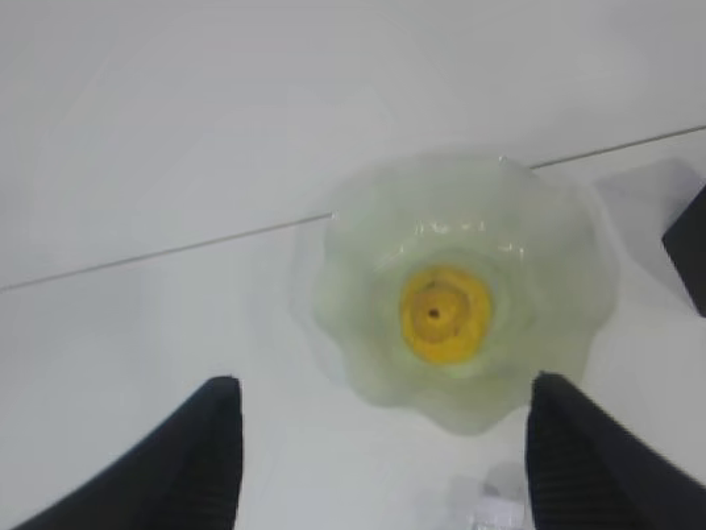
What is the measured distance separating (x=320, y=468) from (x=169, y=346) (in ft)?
0.520

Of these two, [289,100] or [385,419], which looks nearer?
[385,419]

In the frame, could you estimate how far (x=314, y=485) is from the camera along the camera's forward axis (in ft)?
1.580

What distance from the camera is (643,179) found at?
0.537m

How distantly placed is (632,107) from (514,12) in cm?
14.7

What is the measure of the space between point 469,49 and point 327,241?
10.03 inches

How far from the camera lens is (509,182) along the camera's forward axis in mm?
502

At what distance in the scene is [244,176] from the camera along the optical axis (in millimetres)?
582

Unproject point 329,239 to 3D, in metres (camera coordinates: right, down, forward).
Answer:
(-0.017, -0.019, 0.488)

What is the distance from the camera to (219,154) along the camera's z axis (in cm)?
59.3

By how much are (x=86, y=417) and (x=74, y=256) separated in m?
0.140

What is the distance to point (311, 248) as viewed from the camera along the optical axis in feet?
1.802

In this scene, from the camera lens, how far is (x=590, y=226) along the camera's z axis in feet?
1.541

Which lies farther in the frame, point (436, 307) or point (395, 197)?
point (395, 197)

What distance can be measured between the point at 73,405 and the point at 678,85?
1.894 ft

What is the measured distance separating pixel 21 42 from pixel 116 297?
30.6 centimetres

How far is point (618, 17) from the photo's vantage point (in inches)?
23.54

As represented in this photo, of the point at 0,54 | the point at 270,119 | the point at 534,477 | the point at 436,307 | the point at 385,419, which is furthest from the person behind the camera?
the point at 0,54

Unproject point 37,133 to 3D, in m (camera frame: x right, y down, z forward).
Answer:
(-0.297, -0.124, 0.622)

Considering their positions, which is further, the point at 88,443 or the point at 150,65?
the point at 150,65

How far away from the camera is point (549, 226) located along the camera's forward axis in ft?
1.615

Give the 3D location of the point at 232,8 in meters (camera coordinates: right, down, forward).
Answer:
(-0.121, -0.257, 0.652)

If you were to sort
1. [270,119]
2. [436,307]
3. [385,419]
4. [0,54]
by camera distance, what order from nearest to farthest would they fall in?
[436,307] < [385,419] < [270,119] < [0,54]
